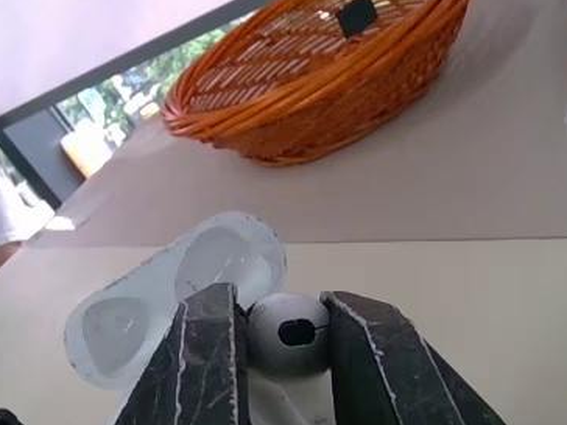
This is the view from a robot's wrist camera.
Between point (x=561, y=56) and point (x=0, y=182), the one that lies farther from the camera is point (x=0, y=182).
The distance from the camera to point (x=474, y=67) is 44.7 centimeters.
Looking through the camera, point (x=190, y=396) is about 6.5 centimeters away.
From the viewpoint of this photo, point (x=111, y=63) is 106.4 centimeters away.
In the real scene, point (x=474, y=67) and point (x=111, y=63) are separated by 77.4 centimeters, point to point.
